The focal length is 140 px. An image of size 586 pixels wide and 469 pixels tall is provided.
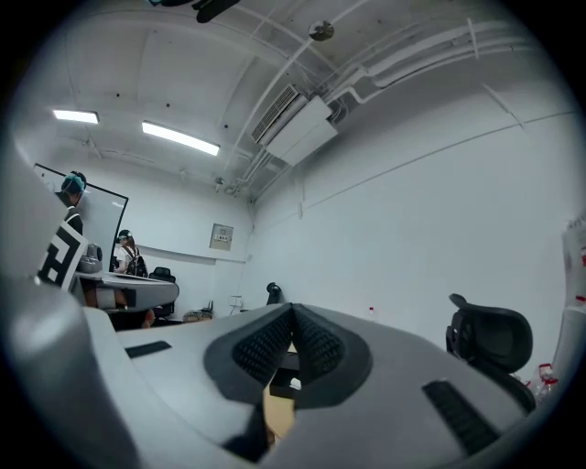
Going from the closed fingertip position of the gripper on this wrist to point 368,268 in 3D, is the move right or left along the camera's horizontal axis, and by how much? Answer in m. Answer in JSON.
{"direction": "right", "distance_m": 0.671}

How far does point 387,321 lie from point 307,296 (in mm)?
946

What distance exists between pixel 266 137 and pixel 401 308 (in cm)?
243.8

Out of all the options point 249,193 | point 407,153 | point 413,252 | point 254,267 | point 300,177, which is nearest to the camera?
point 413,252

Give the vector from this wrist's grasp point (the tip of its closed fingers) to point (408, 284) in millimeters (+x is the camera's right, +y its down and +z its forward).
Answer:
(875, 322, 723)

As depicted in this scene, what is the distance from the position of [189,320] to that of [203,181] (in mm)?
3067

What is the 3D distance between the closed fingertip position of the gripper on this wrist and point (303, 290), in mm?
1710

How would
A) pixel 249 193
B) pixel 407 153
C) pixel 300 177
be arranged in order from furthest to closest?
pixel 249 193 > pixel 300 177 > pixel 407 153

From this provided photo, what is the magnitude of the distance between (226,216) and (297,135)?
2446mm

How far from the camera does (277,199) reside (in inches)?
108.78

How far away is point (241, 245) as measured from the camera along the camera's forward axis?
127.66 inches

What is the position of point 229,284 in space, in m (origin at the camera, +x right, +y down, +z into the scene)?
(-1.481, 1.148, 2.917)

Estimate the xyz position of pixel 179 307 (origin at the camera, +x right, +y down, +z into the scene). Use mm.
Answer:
(-2327, 1488, 2157)

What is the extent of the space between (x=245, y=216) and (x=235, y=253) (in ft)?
3.220

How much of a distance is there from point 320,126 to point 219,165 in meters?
2.189

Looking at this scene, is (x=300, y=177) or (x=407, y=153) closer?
(x=407, y=153)

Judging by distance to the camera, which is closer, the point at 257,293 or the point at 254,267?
the point at 257,293

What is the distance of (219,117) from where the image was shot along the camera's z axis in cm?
169.6

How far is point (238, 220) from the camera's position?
3.325 m

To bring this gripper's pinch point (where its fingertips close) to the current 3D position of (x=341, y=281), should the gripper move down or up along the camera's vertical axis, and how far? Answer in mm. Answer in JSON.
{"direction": "down", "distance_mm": 419}

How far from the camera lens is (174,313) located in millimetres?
2048

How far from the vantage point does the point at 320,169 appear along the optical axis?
1941mm

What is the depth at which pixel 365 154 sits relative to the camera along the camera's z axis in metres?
1.372

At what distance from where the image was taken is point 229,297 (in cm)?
285.1

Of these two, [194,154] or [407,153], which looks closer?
[407,153]

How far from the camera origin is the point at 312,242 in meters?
1.745

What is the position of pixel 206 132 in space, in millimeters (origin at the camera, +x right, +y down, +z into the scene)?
(-1560, -1835, 1893)
